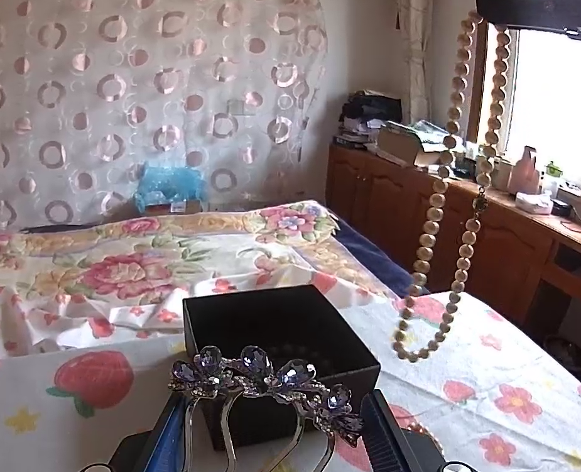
Could you estimate how far pixel (201, 176) is from the camera (m)? Leave out the unit.
2.12
I want to know how far pixel (515, 275) is from the camera. Measure in m. Leave out the unit.
1.27
Say how far pixel (332, 98) is from pixel (527, 288). Measure in m. Leave out the unit.
1.57
How far away does pixel (496, 354) sit from the point where this was shot (m)? Leave out the unit.
0.38
